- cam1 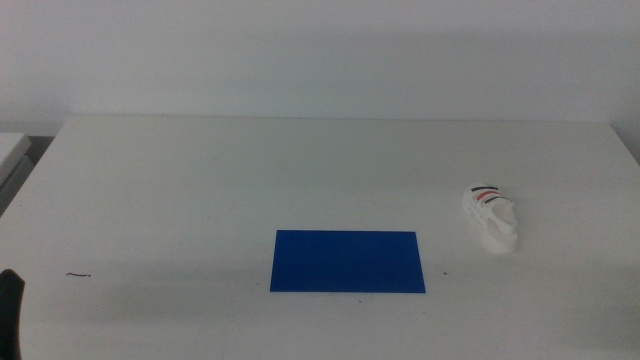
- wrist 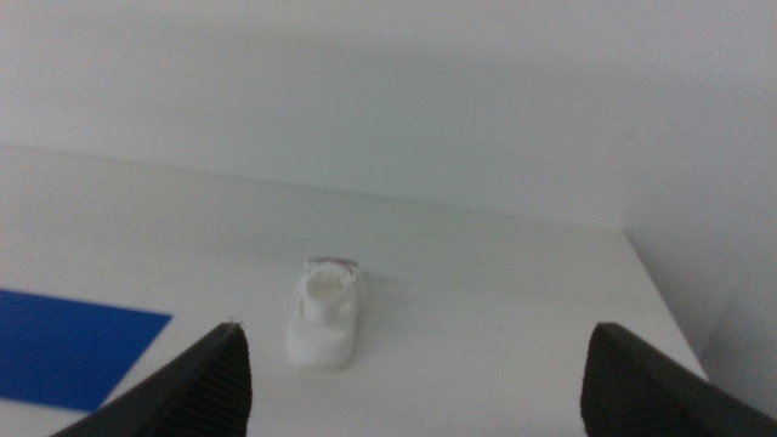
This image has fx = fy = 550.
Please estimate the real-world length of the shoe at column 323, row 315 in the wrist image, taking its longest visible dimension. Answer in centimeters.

around 8.2 cm

